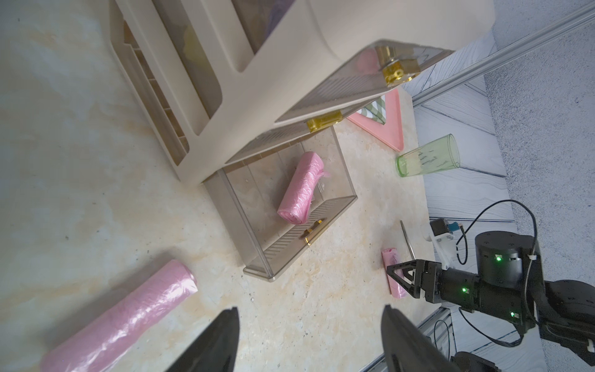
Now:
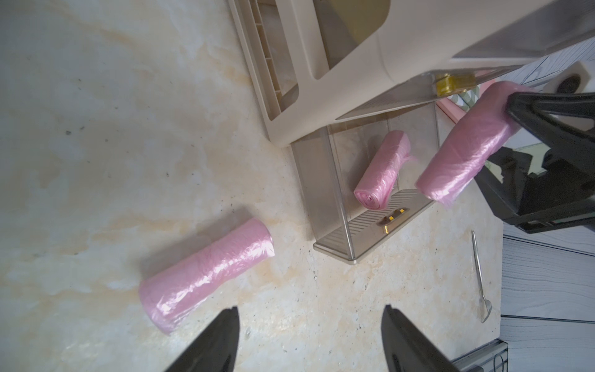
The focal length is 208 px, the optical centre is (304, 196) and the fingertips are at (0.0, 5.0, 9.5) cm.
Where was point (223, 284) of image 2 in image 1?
[146, 331]
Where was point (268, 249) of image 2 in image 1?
[189, 286]
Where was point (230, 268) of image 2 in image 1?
[149, 315]
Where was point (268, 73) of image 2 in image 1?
[169, 122]
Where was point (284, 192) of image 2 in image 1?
[206, 227]
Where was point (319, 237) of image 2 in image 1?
[249, 261]
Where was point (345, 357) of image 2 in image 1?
[295, 366]
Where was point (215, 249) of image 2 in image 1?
[130, 300]
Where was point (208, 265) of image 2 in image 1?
[122, 319]
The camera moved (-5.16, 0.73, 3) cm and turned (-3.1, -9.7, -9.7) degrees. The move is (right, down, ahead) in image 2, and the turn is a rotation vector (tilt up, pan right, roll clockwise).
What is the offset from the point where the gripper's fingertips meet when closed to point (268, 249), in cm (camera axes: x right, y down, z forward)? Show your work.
Match in image 1: (189, 286)
Lens distortion: small
Corrected for the turn = (189, 286) rotated by (3.1, 9.7, 9.7) degrees = (222, 251)
Parallax in x = 222 − 268 = -46 px
Pixels from centre = 222 − 304 = -82 px
Depth = (focal length × move right − pixels from centre × move ahead) ÷ parallax = (208 × (-5.16) − (-82) × 3) ÷ (-46) = (-1073.28 − (-246)) ÷ (-46) = -827.28 ÷ (-46) = 18.0 cm
Right of the camera ≈ -3.1 cm
Down from the camera ≈ 4.2 cm
Offset = (right, down, depth) − fingertips = (-3.1, 4.2, 18.0) − (0.0, 5.0, 9.5) = (-3.1, -0.8, 8.5) cm
Between the fingers? no
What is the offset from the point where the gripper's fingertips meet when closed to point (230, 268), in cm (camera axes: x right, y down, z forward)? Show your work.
Match in image 1: (149, 315)
Lens distortion: small
Corrected for the turn = (149, 315) rotated by (3.1, 9.7, 9.7) degrees = (187, 268)
Parallax in x = 187 − 230 = -43 px
Pixels from centre = 187 − 304 = -117 px
Depth = (focal length × move right − pixels from centre × move ahead) ÷ parallax = (208 × (-5.16) − (-117) × 3) ÷ (-43) = (-1073.28 − (-351)) ÷ (-43) = -722.28 ÷ (-43) = 16.8 cm
Right of the camera ≈ -5.9 cm
Down from the camera ≈ 5.4 cm
Offset = (right, down, depth) − fingertips = (-5.9, 5.4, 16.8) − (0.0, 5.0, 9.5) = (-5.9, 0.4, 7.3) cm
Between the fingers? no
